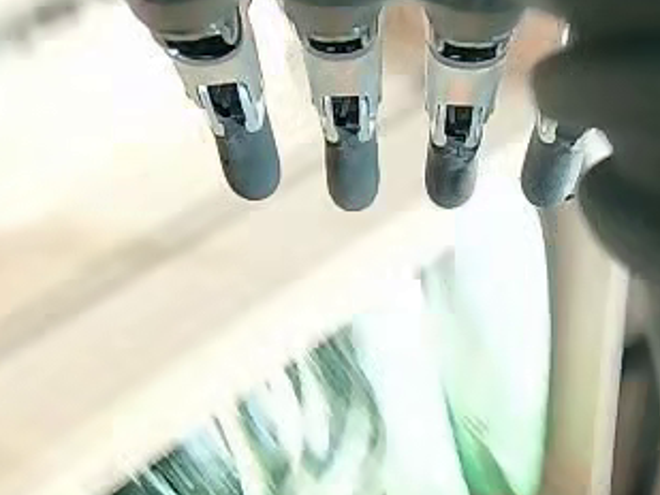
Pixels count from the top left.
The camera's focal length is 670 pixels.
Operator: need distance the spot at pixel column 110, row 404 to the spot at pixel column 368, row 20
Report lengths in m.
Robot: 0.124 metres
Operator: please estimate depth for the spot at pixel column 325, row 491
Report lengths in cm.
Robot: 26.8 centimetres
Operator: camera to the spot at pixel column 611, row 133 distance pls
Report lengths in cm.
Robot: 5.5 centimetres
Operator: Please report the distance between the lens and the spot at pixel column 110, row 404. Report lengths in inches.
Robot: 7.5 inches
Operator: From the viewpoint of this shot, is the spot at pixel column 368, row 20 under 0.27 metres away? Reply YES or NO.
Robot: YES
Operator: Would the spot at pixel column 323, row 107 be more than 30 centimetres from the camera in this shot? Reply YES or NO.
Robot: NO
